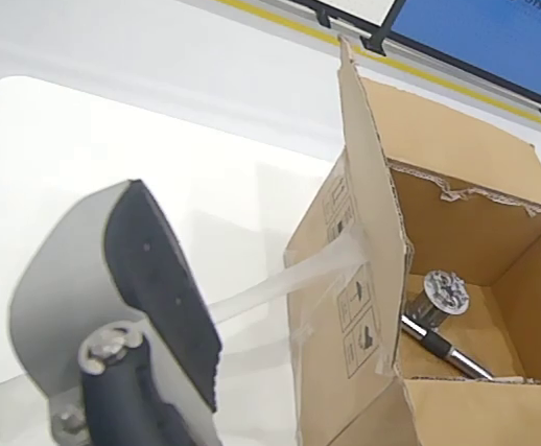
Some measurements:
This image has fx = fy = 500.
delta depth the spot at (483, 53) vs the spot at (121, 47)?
Measured from the camera, the spot at (483, 53) sits behind the spot at (121, 47) by 0.87m.

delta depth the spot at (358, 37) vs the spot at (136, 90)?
Measured from the camera, the spot at (358, 37) sits behind the spot at (136, 90) by 0.94m.

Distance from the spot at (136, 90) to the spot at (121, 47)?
The distance from the spot at (121, 47) to the spot at (136, 90) is 0.22m.

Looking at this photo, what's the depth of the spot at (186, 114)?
Along the camera's viewing axis, the spot at (186, 114) is 1.75m out.

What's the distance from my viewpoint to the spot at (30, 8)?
The spot at (30, 8) sits 1.82m from the camera.

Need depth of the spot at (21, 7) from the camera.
The spot at (21, 7) lies at roughly 1.81m from the camera.

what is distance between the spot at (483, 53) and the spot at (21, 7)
distance from the spot at (483, 53) to the spot at (21, 7) is roughly 2.26m

